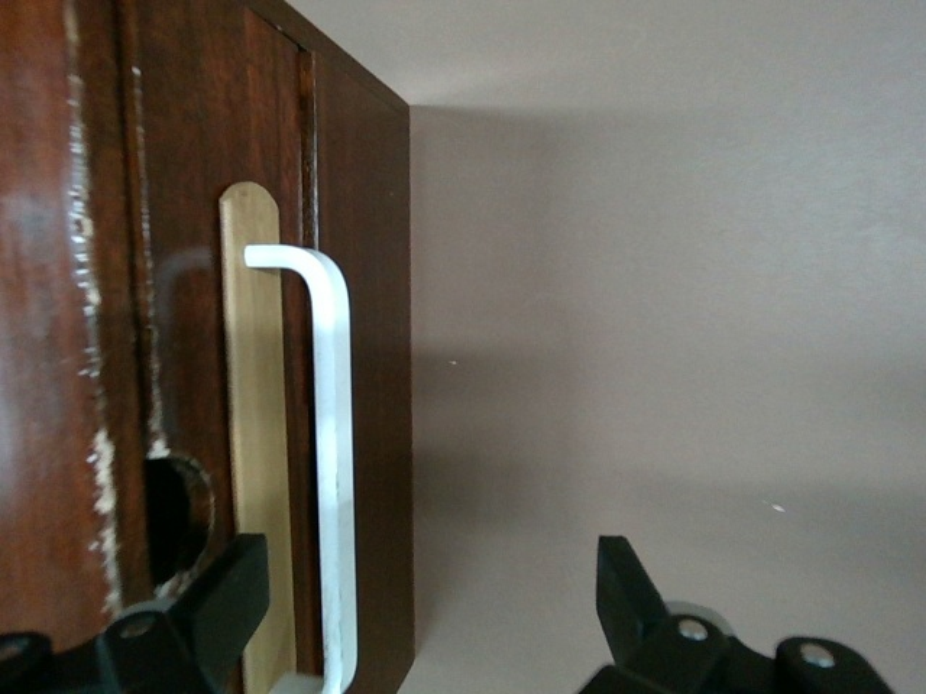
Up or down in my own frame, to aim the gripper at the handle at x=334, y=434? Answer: Up
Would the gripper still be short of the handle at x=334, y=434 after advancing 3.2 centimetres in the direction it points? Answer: No
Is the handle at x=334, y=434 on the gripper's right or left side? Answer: left
